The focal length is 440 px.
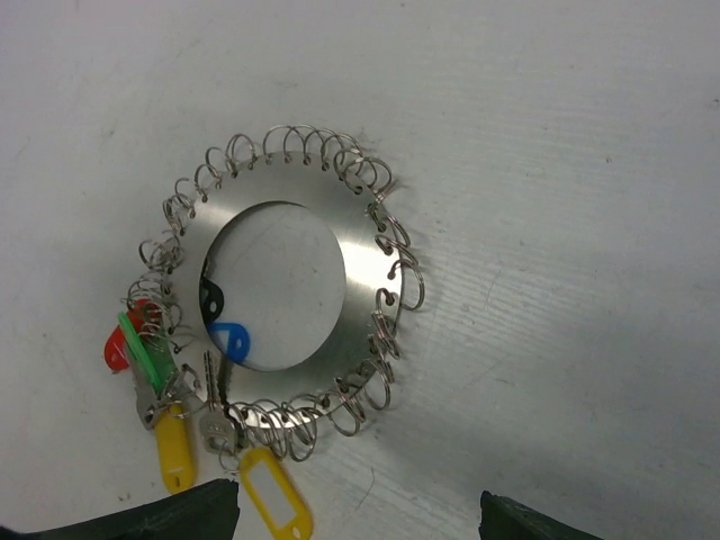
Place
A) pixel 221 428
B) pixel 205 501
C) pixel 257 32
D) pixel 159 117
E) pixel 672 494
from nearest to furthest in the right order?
1. pixel 205 501
2. pixel 672 494
3. pixel 221 428
4. pixel 257 32
5. pixel 159 117

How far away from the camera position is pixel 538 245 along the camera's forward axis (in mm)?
171

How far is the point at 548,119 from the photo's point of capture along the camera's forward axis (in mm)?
174

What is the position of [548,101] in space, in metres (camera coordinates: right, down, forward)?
(0.076, -0.066, 0.174)

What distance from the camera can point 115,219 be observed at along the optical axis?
0.277 metres

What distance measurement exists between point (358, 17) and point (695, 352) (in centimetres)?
20.1

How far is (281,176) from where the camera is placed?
0.225 m

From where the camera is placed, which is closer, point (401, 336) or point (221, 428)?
point (401, 336)

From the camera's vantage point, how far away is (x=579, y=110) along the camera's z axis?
0.169m

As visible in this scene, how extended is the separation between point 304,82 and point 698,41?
16.4 cm

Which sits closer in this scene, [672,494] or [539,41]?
[672,494]

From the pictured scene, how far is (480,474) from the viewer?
17.2 cm

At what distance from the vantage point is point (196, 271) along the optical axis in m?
0.238

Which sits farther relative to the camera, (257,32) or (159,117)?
(159,117)

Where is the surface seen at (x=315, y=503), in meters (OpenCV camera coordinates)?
(-0.019, 0.107, 0.200)

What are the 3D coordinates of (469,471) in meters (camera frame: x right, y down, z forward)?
(0.044, 0.080, 0.173)

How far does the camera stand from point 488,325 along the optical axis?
0.176 meters

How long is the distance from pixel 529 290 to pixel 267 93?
166mm

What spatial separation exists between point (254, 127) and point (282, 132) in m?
0.019

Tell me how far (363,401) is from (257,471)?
0.067 meters

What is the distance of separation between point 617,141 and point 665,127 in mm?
15

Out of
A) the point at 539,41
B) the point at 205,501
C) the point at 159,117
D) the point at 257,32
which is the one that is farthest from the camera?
the point at 159,117

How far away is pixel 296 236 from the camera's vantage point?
0.714 ft
